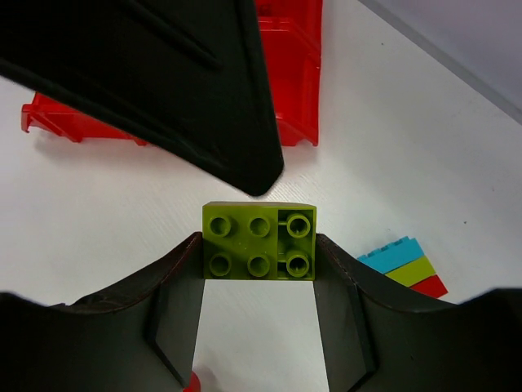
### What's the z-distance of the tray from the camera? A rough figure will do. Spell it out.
Sixteen inches

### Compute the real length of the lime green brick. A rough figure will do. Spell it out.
Two inches

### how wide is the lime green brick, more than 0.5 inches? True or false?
True

